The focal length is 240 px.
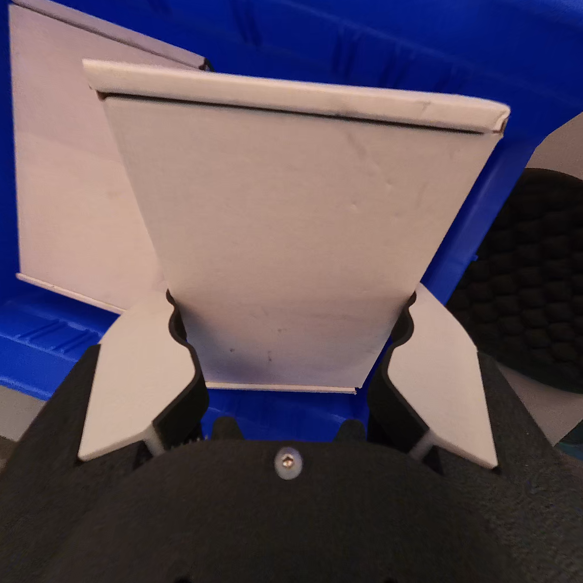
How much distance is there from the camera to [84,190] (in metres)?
0.144

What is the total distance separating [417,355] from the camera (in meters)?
0.079

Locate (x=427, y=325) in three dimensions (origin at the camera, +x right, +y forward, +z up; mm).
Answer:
(51, 91, -13)

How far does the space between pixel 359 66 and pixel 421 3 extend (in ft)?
0.107

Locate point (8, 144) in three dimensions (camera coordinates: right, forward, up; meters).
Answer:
(-0.176, 0.152, 0.091)

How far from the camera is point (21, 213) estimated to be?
15.2cm

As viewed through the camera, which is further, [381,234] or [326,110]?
[381,234]

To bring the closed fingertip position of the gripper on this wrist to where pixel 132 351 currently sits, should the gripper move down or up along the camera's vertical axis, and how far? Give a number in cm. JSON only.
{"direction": "down", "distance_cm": 2.8}

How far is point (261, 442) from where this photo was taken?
5.3 cm

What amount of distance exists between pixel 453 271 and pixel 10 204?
286mm

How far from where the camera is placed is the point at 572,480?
0.051 meters

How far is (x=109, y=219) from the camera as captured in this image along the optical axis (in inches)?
5.83

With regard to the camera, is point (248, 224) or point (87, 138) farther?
point (87, 138)

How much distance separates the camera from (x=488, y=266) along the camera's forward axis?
0.169 meters

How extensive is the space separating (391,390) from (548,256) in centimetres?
17.9

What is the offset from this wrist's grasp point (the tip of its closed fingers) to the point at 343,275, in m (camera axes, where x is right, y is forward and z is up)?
(0.022, -0.048, -0.002)

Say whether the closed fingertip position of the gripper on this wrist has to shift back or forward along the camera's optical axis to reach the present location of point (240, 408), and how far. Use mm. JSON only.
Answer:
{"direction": "forward", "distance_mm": 18}

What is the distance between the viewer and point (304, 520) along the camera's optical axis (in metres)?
0.042

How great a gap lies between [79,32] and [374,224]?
17.2 cm

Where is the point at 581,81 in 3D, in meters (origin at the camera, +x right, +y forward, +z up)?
(0.095, 0.080, 0.069)

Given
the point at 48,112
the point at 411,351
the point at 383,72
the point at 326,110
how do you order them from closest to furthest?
1. the point at 326,110
2. the point at 411,351
3. the point at 383,72
4. the point at 48,112

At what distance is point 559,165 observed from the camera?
0.535ft

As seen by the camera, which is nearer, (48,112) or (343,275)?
(343,275)

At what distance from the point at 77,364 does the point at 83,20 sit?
0.532 ft

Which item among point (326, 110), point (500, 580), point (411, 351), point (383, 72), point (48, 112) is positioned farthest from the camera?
point (48, 112)

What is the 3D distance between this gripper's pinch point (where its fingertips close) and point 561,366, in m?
0.215

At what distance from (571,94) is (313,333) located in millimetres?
129
